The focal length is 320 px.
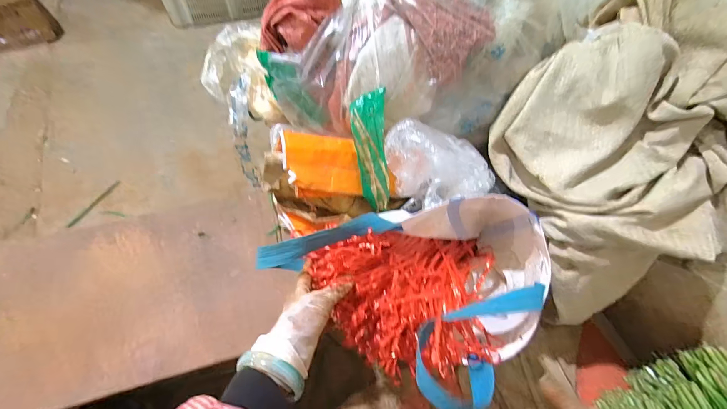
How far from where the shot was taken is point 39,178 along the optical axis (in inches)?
38.18

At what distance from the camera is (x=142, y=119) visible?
3.763 ft

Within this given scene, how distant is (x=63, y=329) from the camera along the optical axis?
1.566 ft

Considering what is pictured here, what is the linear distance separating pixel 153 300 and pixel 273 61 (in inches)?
16.23

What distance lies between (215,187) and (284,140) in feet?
2.36

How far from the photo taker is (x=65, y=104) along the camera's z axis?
115.3 centimetres

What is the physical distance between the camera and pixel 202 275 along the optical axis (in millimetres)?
543

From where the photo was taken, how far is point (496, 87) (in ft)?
1.57

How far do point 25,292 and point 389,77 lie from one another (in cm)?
64.5

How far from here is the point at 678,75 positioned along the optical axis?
17.08 inches

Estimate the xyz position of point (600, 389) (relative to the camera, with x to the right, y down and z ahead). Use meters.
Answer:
(0.483, 0.376, 0.662)

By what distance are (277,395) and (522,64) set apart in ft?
2.47

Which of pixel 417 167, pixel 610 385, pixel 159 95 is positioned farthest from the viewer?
pixel 159 95

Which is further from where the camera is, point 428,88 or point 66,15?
point 66,15

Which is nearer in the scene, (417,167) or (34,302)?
(417,167)

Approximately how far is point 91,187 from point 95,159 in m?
0.11

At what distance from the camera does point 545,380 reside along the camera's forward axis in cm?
35.5

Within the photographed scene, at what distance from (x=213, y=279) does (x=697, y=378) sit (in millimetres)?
814

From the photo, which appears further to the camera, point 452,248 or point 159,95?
point 159,95

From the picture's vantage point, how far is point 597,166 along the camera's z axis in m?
0.47

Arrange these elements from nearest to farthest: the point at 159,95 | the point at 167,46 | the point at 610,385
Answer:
the point at 610,385
the point at 159,95
the point at 167,46

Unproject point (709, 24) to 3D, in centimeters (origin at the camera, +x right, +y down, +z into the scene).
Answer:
(43.5, -22.6, 40.8)

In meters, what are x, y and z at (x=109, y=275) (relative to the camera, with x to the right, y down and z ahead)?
(-0.413, 0.116, 0.529)
